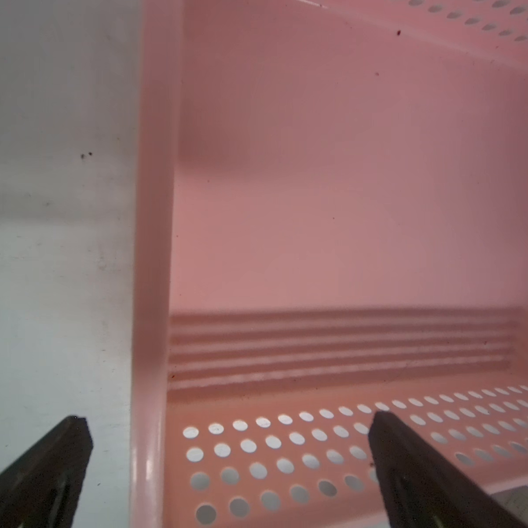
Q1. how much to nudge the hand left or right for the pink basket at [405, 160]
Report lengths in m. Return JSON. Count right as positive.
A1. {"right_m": 0.121}

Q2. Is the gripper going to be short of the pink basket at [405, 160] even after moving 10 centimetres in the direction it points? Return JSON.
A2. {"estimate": true}

